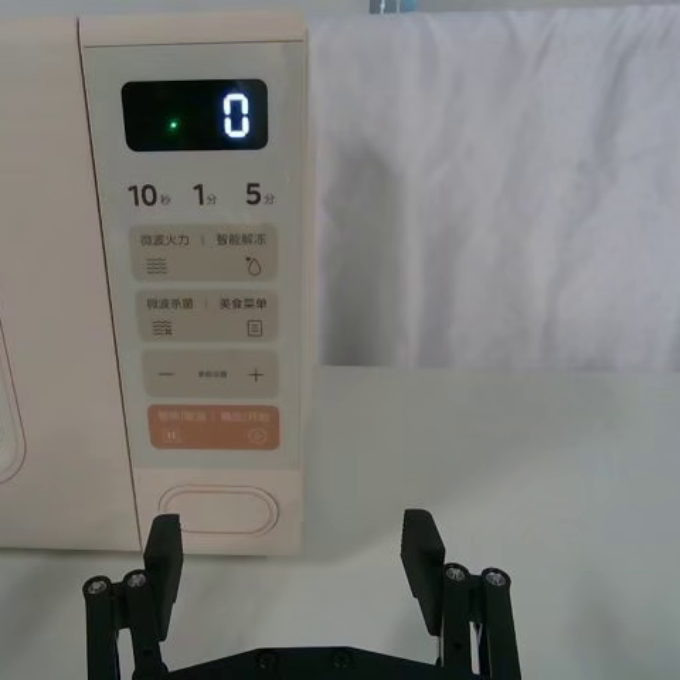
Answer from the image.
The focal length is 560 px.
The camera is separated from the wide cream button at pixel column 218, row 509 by 26.7 centimetres.
